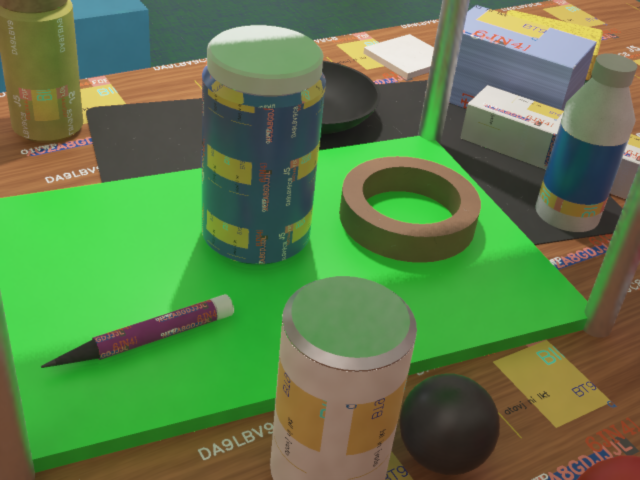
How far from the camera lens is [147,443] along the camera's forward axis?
1.614 ft

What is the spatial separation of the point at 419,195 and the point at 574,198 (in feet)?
0.401

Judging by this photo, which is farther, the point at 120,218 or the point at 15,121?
the point at 15,121

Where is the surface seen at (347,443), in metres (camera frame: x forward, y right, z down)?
(0.424, 0.014, 0.101)

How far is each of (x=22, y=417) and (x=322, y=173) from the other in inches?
13.64

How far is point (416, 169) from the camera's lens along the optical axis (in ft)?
2.246

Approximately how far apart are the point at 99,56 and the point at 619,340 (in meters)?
1.543

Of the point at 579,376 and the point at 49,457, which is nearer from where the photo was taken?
the point at 49,457

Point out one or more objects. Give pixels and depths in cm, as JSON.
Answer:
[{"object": "bottle", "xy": [589, 147], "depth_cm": 64.8}]

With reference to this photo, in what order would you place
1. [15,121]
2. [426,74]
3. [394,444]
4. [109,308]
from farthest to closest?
[426,74]
[15,121]
[109,308]
[394,444]

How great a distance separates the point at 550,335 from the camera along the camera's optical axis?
590 mm

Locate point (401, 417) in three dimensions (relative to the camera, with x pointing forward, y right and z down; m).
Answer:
(0.484, 0.046, 0.101)

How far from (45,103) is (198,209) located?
0.167 meters

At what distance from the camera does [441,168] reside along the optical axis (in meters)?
0.687

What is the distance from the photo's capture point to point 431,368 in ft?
1.830

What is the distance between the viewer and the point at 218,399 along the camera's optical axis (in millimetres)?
508

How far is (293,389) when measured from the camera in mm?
417

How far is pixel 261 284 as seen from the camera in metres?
0.592
